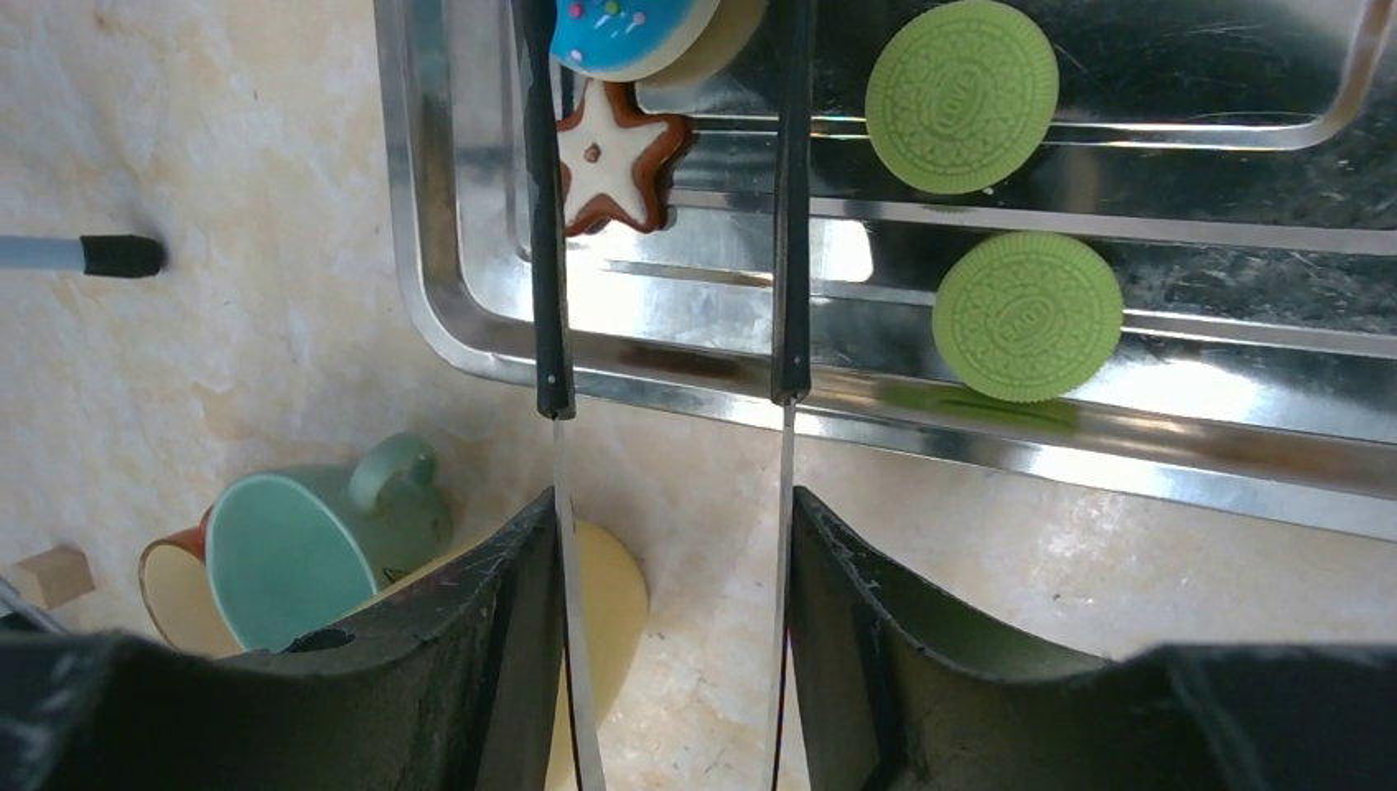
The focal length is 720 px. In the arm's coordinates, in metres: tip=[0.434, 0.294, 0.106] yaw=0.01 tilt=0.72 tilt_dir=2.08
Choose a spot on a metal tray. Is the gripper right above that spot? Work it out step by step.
Metal tray: at (1214, 163)
Going straight down, the gripper lands at: (777, 414)
Error right in the picture: about 0.103 m
Error up in the picture: about 0.071 m
Picture right, in the arm's axes = (cos(yaw), sin(yaw)) = (cos(0.01), sin(0.01)) = (1.000, 0.010)
Picture up, in the arm's axes = (-sin(yaw), cos(yaw)) = (-0.010, 1.000)
Move = error right * picture right + error up * picture up = 0.103 * (1.000, 0.010) + 0.071 * (-0.010, 1.000) = (0.102, 0.072) m
New position = tip + move = (0.434, 0.294) + (0.102, 0.072) = (0.536, 0.366) m
Length of the move = sqrt(0.102^2 + 0.072^2) = 0.125 m
Lined up (within 0.02 m)? 0.125 >= 0.02, so no
